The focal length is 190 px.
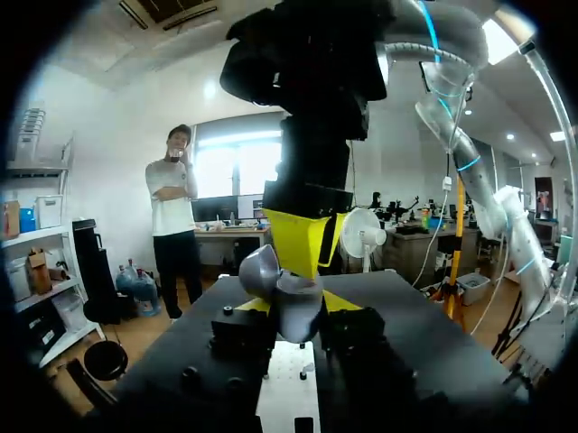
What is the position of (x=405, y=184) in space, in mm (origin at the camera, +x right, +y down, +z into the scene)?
(1740, -588, 2686)

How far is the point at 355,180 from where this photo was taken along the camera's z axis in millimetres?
2766

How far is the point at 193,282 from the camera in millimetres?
1343

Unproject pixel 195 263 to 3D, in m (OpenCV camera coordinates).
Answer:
(-0.813, 0.344, 1.337)

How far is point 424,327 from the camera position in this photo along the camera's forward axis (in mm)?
301

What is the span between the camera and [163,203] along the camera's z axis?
1.077 m

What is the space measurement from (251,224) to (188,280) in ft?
4.235

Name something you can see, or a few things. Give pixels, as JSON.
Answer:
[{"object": "lid", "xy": [257, 271]}]

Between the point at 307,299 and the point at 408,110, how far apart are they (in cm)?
368.0

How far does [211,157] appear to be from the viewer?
2.968 meters

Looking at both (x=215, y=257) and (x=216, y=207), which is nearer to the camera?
(x=216, y=207)

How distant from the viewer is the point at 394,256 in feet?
5.090

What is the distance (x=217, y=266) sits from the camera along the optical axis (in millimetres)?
2916

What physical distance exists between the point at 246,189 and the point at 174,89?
197.5 cm

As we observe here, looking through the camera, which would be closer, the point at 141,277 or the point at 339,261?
the point at 141,277

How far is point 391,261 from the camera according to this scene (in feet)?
5.289

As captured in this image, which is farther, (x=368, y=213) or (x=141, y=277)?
(x=141, y=277)

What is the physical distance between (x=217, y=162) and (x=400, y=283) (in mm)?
3220
